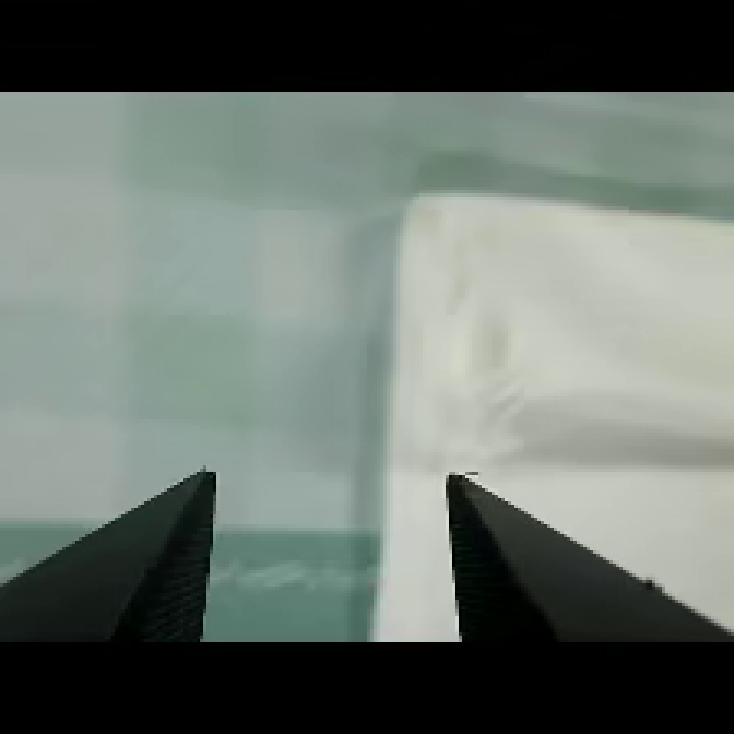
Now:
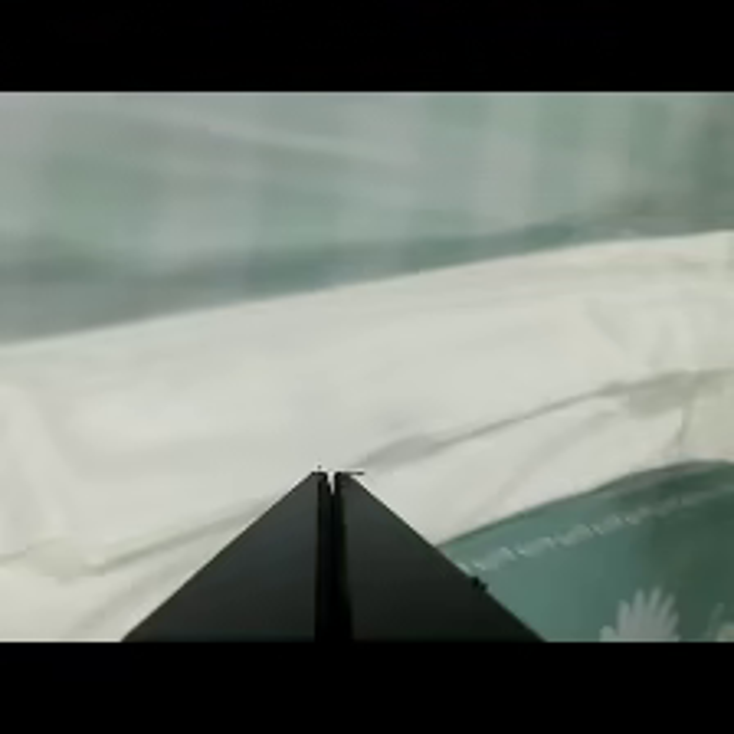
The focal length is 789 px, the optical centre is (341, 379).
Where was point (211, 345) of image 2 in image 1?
out of view
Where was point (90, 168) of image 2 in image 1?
[691, 162]
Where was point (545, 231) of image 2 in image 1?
out of view
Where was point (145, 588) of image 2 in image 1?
[637, 524]
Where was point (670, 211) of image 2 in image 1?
out of view
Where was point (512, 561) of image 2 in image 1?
out of view
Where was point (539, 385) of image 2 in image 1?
out of view
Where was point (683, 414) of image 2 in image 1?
out of view
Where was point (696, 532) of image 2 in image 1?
out of view
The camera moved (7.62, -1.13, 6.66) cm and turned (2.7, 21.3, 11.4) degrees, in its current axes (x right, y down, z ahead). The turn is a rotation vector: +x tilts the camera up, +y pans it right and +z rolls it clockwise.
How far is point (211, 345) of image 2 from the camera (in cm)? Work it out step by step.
Match in image 1: out of view, so can't triangulate
Depth ~ 27.9 cm
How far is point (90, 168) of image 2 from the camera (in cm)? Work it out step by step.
Match in image 1: (691, 162)
Lens distortion: small
Without the rotation = (691, 162) rotated by (-2.7, -21.3, -11.4) degrees = (336, 185)
Disparity in x = 336 - 90 = 246 px
Pixels from centre = 336 - 341 = -5 px
Depth = (focal length * move right - pixels from centre * move ahead) / disparity = (789 * 7.62 - (-5) * 6.66) / 246 = (6012.18 - (-33.3)) / 246 = 6045.48 / 246 = 24.6 cm
